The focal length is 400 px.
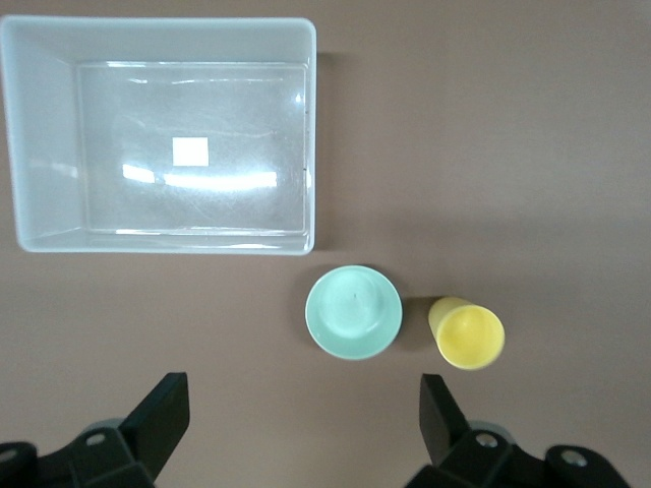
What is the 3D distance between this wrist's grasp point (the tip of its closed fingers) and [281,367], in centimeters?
39.7

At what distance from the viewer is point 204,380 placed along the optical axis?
1.790ft

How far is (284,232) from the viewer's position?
0.522 m

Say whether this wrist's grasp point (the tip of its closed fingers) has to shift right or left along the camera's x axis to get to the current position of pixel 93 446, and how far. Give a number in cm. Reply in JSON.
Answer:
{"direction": "left", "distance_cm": 5.1}

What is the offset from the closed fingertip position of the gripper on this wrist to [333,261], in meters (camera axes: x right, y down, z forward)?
(0.016, -0.044, 0.363)

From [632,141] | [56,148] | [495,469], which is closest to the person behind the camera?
[495,469]

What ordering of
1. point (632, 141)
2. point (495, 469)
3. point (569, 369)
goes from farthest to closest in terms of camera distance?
point (569, 369) → point (632, 141) → point (495, 469)

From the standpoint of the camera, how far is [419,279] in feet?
1.737

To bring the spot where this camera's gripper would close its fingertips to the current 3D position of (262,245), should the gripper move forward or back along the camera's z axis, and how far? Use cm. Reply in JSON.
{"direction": "forward", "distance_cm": 31.8}

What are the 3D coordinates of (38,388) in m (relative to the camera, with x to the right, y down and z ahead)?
(-0.407, 0.197, 0.547)

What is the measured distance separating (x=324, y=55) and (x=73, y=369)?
0.542 meters

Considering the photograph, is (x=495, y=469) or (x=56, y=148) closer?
(x=495, y=469)

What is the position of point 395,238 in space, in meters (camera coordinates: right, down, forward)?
(0.088, -0.013, 0.522)

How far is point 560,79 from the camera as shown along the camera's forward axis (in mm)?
496

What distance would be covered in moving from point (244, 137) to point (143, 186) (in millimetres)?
147

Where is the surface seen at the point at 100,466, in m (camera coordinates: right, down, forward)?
(-0.055, 0.052, 0.094)

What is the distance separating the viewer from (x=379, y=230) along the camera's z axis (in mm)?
521

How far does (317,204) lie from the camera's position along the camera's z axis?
0.517 metres

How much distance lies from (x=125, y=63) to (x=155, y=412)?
509 millimetres

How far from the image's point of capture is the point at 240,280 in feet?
1.734

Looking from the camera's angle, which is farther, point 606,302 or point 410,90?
point 606,302

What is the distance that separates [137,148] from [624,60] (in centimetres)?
62.8

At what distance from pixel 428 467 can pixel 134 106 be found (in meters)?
0.544

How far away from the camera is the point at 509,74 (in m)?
0.495

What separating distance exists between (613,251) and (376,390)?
0.371 metres

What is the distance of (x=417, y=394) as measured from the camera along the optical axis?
0.550 metres

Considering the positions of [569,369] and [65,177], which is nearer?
[65,177]
